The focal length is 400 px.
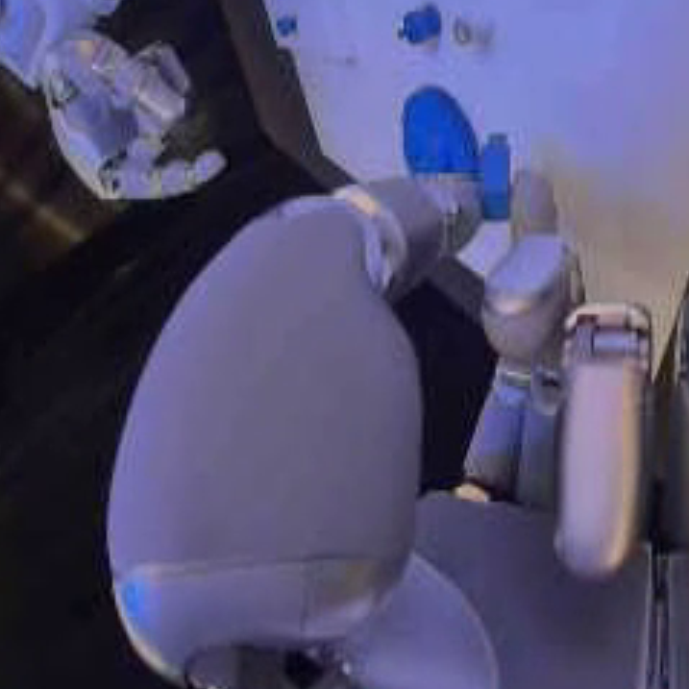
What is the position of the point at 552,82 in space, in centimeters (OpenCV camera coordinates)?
(7.9, -8.3, 12.2)

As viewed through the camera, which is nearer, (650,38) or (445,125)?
(650,38)

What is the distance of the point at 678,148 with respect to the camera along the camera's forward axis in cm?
8.9

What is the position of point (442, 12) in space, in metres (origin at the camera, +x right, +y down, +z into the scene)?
(0.042, -0.128, 0.155)

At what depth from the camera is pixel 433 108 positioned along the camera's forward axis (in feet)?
0.621

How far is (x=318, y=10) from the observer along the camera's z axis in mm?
249

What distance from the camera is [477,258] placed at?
0.244m

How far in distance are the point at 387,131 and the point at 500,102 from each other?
0.417ft

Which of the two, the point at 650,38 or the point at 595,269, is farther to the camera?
the point at 595,269

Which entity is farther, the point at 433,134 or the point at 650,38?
the point at 433,134

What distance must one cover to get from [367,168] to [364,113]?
5.4 cm

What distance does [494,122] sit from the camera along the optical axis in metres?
0.167

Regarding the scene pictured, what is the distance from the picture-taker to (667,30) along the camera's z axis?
7.1 centimetres

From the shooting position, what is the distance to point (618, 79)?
3.78 inches

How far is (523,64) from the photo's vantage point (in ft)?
0.428

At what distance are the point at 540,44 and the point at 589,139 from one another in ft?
0.121

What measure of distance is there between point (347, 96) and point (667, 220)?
0.263m

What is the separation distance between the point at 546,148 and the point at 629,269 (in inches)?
2.30

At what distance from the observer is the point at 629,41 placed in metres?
0.084

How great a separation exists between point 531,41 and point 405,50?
0.315 ft

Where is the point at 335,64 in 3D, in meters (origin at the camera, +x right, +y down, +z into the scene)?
(-0.014, -0.180, 0.286)
